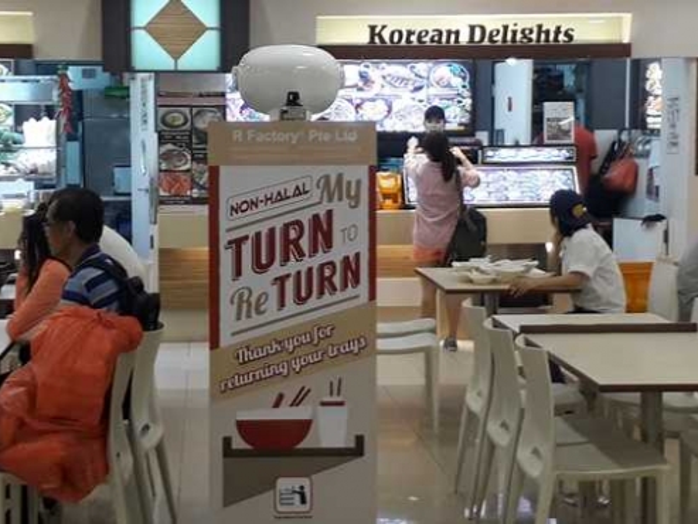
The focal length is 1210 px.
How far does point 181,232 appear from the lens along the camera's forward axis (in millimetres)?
8466

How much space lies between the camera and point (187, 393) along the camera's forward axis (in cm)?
722

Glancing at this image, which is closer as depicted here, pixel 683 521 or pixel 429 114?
pixel 683 521

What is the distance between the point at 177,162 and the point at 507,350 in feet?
15.8

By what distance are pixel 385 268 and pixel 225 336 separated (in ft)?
17.1

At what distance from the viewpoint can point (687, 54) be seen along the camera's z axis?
882cm

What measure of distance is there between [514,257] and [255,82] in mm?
5366

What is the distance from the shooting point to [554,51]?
8585mm

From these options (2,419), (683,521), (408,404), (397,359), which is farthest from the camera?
(397,359)

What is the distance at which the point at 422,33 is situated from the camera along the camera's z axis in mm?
8483

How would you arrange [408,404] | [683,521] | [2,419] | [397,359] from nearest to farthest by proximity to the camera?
[2,419] → [683,521] → [408,404] → [397,359]

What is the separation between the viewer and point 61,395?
3.75 m

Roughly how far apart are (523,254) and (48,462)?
5805mm

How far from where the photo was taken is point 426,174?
27.4ft

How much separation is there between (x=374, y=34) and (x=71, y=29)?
6.92 ft

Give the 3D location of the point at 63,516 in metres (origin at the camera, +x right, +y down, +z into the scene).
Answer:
(-1.15, 1.02, 4.83)

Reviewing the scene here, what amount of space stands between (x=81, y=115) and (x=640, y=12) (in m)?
5.47

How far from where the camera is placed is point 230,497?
3847 millimetres

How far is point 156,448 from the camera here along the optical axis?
4633 mm

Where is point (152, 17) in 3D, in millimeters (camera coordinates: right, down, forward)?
(-1345, -1670, 8247)

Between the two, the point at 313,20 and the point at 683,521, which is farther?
the point at 313,20

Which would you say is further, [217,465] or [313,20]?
[313,20]

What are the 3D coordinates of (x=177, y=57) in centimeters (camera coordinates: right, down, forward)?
(-118, -140, 829)
